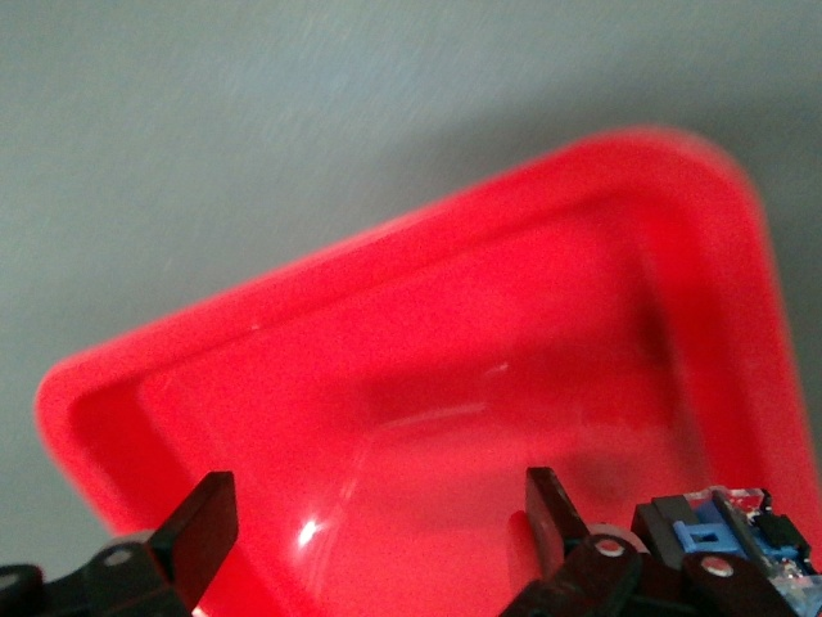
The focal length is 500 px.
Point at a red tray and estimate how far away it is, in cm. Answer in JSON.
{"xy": [448, 334], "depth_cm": 18.5}
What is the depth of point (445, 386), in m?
0.194
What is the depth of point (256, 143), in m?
0.169
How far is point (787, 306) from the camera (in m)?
0.162
